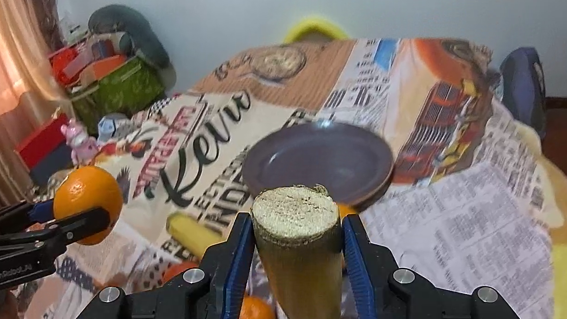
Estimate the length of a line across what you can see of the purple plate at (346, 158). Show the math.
Physical size ≈ 19.5 cm
Edges: (247, 153), (392, 168)
Size in pixels = sqrt((392 - 247)^2 + (168 - 153)^2) = 146 px
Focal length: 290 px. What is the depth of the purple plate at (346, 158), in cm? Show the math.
Depth = focal length * physical size / size in pixels = 290 * 19.5 / 146 = 38.7 cm
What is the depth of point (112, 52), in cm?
131.8
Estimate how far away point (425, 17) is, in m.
1.147
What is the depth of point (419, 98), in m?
0.432
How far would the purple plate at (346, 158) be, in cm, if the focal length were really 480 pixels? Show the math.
Depth = focal length * physical size / size in pixels = 480 * 19.5 / 146 = 64.1 cm
